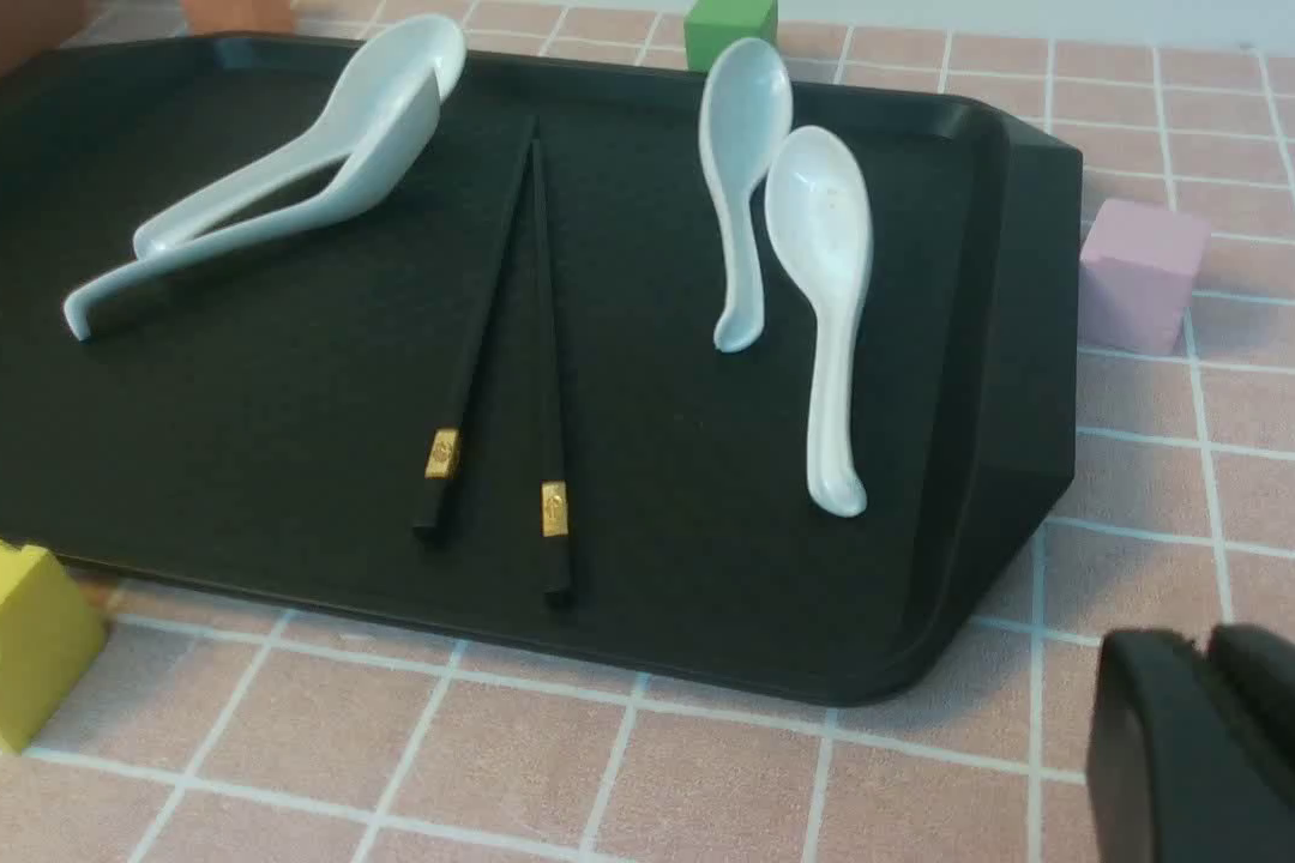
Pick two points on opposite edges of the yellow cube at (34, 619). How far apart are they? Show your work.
True size ≈ 4.7 cm
Opposite edges: (34, 547), (34, 734)
Apparent size = 734 − 547 = 187 px
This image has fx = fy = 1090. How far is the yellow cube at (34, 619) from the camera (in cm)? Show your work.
Depth = focal length × true size / apparent size = 1090 × 4.7 / 187 = 27.4 cm
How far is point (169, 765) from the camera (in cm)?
26.1
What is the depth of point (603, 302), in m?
0.38
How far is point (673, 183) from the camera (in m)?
0.43
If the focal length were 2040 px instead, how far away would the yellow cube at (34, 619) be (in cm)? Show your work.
Depth = focal length × true size / apparent size = 2040 × 4.7 / 187 = 51.3 cm
